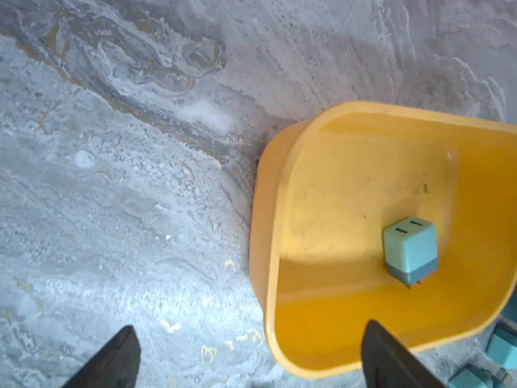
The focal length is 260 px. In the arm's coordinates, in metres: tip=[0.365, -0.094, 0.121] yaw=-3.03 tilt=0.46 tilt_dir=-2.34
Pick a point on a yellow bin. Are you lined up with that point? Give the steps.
Yellow bin: at (364, 167)
Going straight down, the gripper lands at: (198, 232)
Error right in the image ≈ 0.146 m
Error up in the image ≈ 0.038 m
Image right, in the arm's axes = (cos(yaw), sin(yaw)) = (cos(-3.03), sin(-3.03)) = (-0.994, -0.111)
Image up, in the arm's axes = (-sin(yaw), cos(yaw)) = (0.111, -0.994)
Move = error right × image right + error up × image up = 0.146 × (-0.994, -0.111) + 0.038 × (0.111, -0.994) = (-0.141, -0.054) m
Target = tip + move = (0.365, -0.094) + (-0.141, -0.054) = (0.224, -0.148) m
Length of the move = √((-0.141)² + (-0.054)²) = 0.151 m
Lined up (within 0.02 m)? 0.151 ≥ 0.02, so no
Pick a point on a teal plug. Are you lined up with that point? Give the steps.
Teal plug: at (411, 258)
Going straight down, the gripper lands at: (198, 232)
Error right in the image ≈ 0.181 m
Error up in the image ≈ -0.036 m
Image right, in the arm's axes = (cos(yaw), sin(yaw)) = (cos(-3.03), sin(-3.03)) = (-0.994, -0.111)
Image up, in the arm's axes = (-sin(yaw), cos(yaw)) = (0.111, -0.994)
Move = error right × image right + error up × image up = 0.181 × (-0.994, -0.111) + (-0.036) × (0.111, -0.994) = (-0.184, 0.016) m
Target = tip + move = (0.365, -0.094) + (-0.184, 0.016) = (0.181, -0.078) m
Length of the move = √((-0.184)² + 0.016²) = 0.185 m
Lined up (within 0.02 m)? 0.185 ≥ 0.02, so no
